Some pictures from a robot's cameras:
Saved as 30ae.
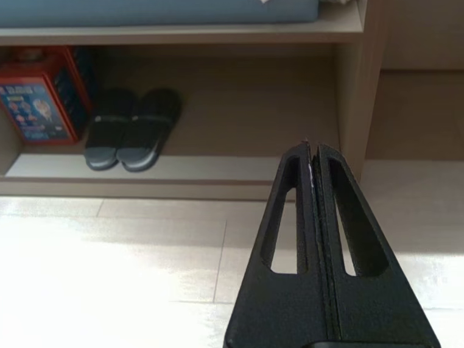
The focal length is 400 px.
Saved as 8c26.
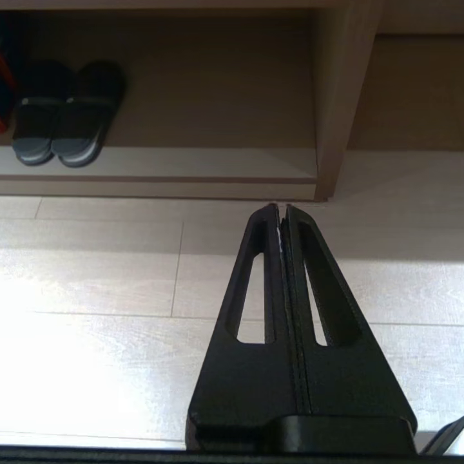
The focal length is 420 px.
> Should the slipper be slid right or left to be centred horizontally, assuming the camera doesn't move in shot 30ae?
right
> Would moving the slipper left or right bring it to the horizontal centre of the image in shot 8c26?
right
